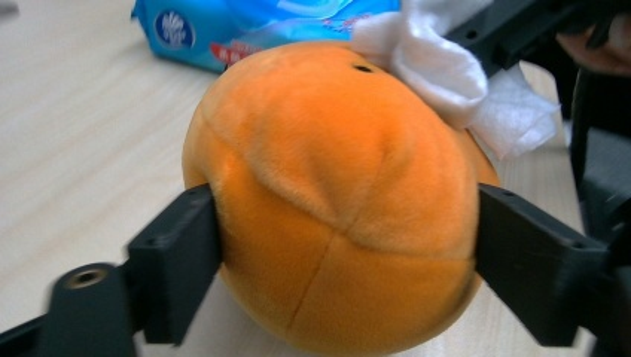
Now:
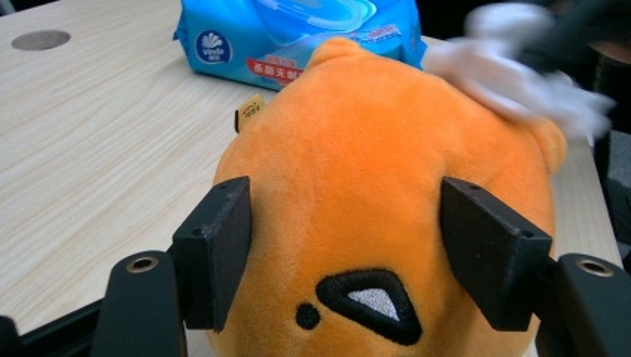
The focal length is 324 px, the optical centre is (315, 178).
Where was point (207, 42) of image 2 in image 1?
[167, 23]
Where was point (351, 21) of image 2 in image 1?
[327, 8]
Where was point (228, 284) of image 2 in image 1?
on the gripper
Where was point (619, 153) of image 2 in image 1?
[596, 153]
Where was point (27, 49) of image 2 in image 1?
out of view
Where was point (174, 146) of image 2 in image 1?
[124, 138]
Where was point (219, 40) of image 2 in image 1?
[180, 22]
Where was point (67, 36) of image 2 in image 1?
[13, 8]
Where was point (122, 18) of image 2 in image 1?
out of view
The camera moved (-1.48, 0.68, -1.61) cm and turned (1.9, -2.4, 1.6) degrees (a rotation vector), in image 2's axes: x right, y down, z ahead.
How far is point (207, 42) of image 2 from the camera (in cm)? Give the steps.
Same point in image 1: (167, 23)
Lens distortion: small
Corrected for the turn = (167, 23) rotated by (-1.9, 2.4, -1.6) degrees = (181, 42)
Shift in x = 181 − 207 = -26 px
Pixels from centre = 181 − 315 = -134 px
Depth = (focal length × move right − pixels from centre × move ahead) / shift = (324 × (-1.48) − (-134) × (-1.61)) / (-26) = (-479.52 − 215.74) / (-26) = -695.26 / (-26) = 26.7 cm
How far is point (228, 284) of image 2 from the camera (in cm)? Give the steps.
Same point in image 1: it moves with the camera, so can't triangulate
Estimated depth ≈ 7.4 cm
